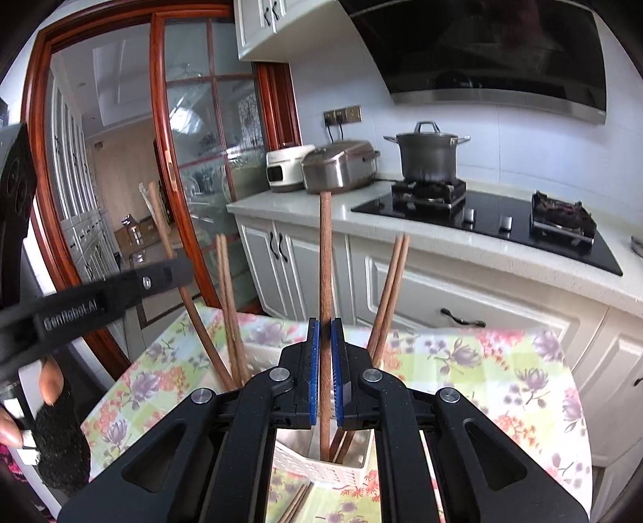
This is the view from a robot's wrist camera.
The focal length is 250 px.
The estimated depth of the spot at pixel (x=250, y=246) from the camera is 125.3 centimetres.
From where the picture was taken, the spot at pixel (x=171, y=174) is about 103.1 centimetres away.
Looking at the spot at pixel (x=163, y=411) and the spot at pixel (x=465, y=128), what sits nearer the lens is the spot at pixel (x=163, y=411).
Of the spot at pixel (x=456, y=377) and the spot at pixel (x=151, y=141), the camera is farther from the spot at pixel (x=151, y=141).
The distance between the camera and the spot at pixel (x=226, y=114) comes out to 118.3 centimetres.
The straight-line distance between the spot at pixel (x=163, y=411) and the spot at pixel (x=456, y=377) is 45.5 centimetres.
